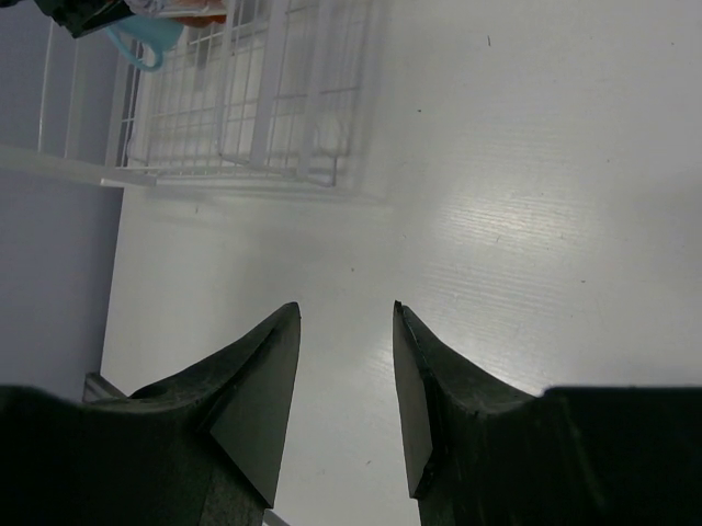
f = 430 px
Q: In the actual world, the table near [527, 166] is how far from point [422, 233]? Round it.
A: ~10 cm
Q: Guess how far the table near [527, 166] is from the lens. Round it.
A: ~32 cm
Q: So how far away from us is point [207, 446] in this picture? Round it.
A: ~7 cm
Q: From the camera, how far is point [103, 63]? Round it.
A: ~62 cm
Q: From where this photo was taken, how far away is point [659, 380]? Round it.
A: ~27 cm
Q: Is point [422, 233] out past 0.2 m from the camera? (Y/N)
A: Y
